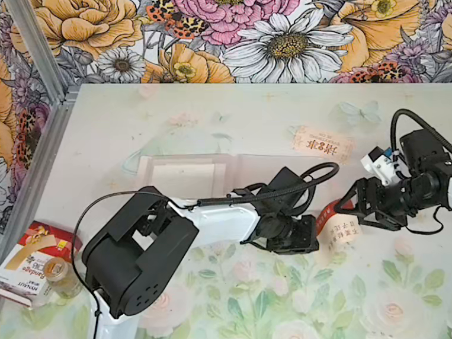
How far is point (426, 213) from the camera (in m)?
0.766
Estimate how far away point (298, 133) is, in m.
1.148
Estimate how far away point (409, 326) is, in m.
0.845
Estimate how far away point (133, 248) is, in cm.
54.4
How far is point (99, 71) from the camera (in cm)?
124.3
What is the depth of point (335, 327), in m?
0.839
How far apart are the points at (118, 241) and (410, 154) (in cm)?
50.0
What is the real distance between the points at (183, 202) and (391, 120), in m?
0.431
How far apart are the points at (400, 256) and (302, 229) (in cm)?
23.7
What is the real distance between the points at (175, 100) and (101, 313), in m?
0.720
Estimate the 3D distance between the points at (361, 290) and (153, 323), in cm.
40.6
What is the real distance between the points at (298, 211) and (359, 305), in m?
0.227
